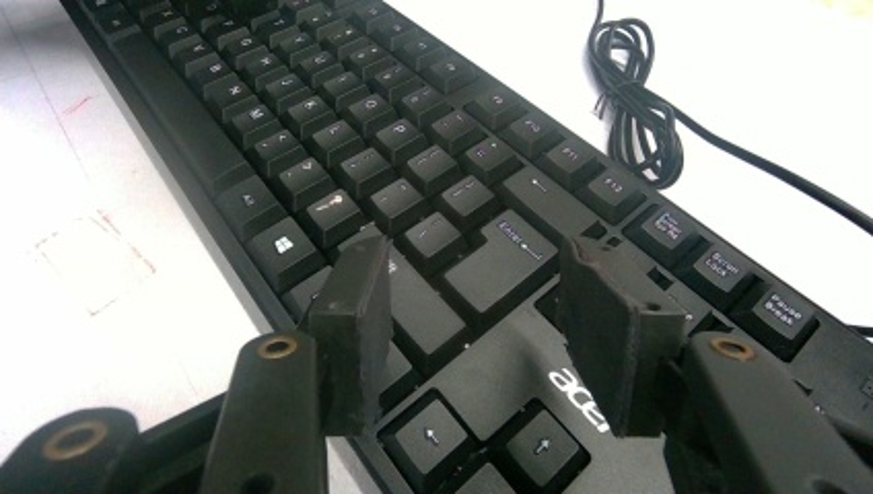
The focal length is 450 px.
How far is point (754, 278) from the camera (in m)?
0.134
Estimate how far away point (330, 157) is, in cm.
16.0
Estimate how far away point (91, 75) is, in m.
0.217
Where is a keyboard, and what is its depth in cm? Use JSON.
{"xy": [338, 136], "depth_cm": 16.4}
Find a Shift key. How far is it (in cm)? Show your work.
Pixel: (493, 280)
Edges: (479, 251), (525, 298)
Apparent size = sqrt((525 - 479)^2 + (298 - 251)^2) = 66 px
Actual size ≈ 2.0 cm
Distance = focal length * actual size / apparent size = 450 * 2.0 / 66 = 13.6 cm
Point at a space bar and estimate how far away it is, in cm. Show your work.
Pixel: (206, 149)
Edges: (161, 124), (196, 99)
Apparent size = sqrt((196 - 161)^2 + (124 - 99)^2) = 43 px
Actual size ≈ 1.7 cm
Distance = focal length * actual size / apparent size = 450 * 1.7 / 43 = 17.8 cm
